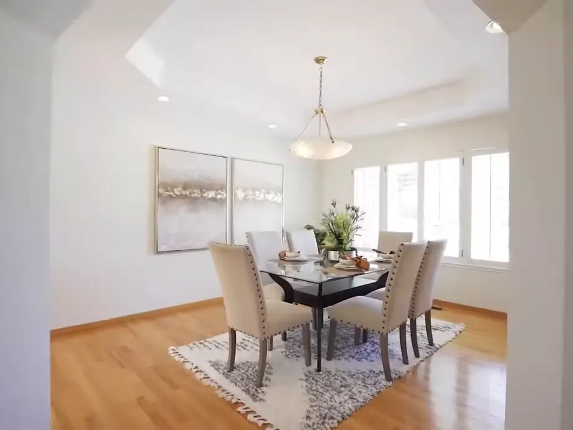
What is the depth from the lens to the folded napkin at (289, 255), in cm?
339.1
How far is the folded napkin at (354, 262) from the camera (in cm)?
296.9
